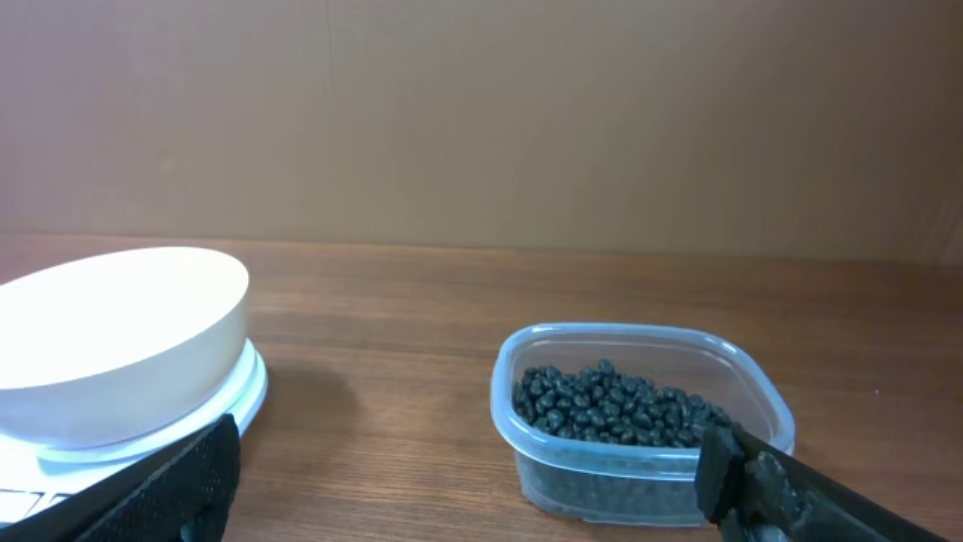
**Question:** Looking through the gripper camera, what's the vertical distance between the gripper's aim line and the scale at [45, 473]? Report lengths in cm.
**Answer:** 15.3 cm down

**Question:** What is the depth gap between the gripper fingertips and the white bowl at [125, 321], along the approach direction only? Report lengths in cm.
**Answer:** 24.3 cm

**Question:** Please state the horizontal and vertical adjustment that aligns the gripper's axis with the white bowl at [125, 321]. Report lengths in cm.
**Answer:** 26.7 cm to the left, then 11.6 cm down

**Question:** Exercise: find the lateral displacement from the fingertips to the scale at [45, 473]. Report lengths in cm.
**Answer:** 25.2 cm to the left

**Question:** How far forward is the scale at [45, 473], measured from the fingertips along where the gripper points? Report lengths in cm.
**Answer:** 13.4 cm

